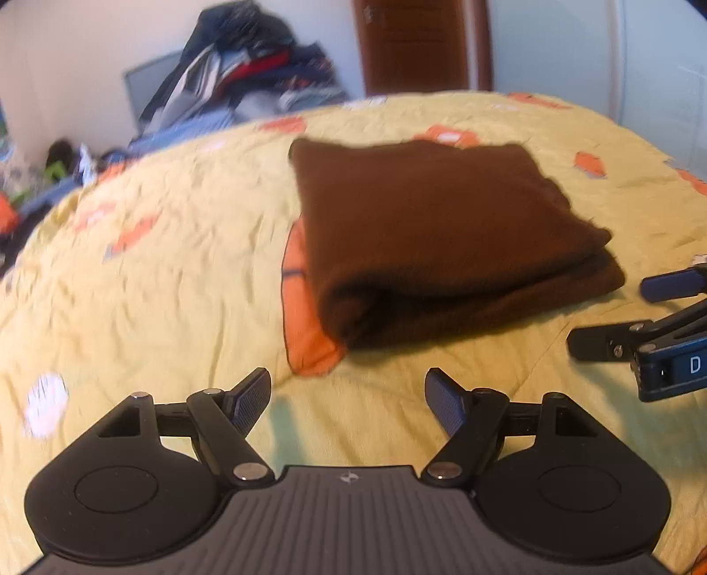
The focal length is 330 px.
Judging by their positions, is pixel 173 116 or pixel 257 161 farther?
pixel 173 116

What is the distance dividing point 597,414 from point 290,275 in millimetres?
205

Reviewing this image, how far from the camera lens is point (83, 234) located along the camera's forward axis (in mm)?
358

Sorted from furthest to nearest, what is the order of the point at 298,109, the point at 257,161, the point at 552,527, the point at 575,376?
1. the point at 298,109
2. the point at 257,161
3. the point at 575,376
4. the point at 552,527

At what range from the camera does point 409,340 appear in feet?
0.544

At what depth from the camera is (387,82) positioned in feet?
6.754

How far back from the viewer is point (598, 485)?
43 millimetres

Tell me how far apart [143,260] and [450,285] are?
276mm

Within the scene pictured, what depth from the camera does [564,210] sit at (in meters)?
0.166

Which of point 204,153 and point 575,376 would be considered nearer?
point 575,376

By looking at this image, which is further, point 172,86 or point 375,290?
point 172,86

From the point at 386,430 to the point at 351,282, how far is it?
0.069 metres

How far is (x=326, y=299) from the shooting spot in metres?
0.153

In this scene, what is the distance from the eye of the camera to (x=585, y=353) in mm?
127

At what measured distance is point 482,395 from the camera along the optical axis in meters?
0.094

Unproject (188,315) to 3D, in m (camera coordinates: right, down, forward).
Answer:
(-0.111, 0.015, 0.210)

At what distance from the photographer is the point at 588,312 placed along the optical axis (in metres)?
0.161

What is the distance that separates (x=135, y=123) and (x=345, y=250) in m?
2.687

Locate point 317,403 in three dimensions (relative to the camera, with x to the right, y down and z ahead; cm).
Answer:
(-1.5, 5.3, 15.3)

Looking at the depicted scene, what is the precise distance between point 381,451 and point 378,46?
2.555m

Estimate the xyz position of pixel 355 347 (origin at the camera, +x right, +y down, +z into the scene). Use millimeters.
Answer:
(3, 27, 167)

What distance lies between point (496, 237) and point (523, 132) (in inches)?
14.18

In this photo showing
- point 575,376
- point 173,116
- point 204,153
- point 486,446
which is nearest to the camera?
point 486,446
